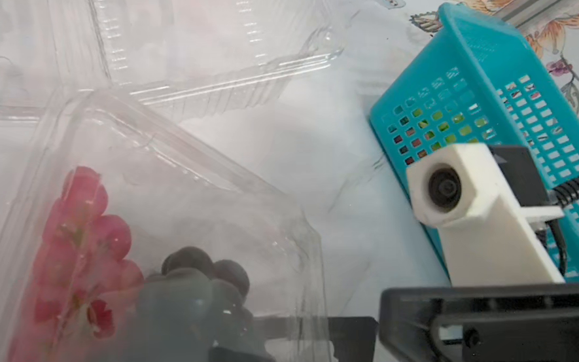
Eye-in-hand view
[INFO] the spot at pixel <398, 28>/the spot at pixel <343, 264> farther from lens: The spot at pixel <398, 28>.
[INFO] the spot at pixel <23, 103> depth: 192mm.
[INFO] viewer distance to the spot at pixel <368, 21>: 595mm.
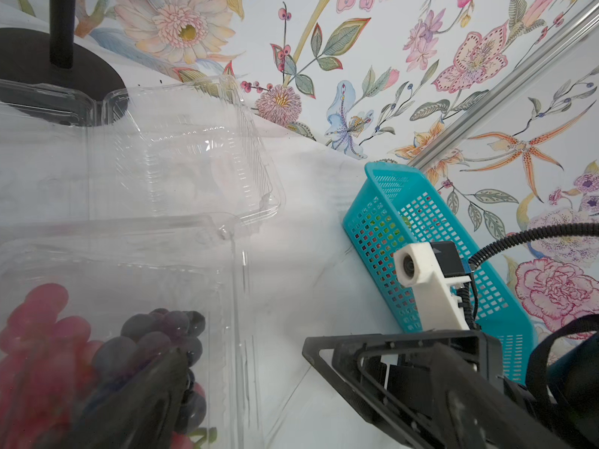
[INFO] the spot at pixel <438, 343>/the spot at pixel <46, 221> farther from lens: The spot at pixel <46, 221>.
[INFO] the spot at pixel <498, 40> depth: 487mm.
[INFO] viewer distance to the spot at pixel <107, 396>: 105mm.
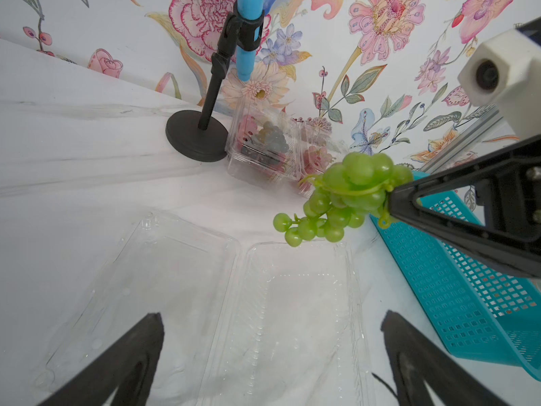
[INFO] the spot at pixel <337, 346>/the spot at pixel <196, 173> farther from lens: The spot at pixel <196, 173>.
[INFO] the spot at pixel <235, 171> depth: 382mm.
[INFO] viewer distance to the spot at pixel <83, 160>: 293mm.
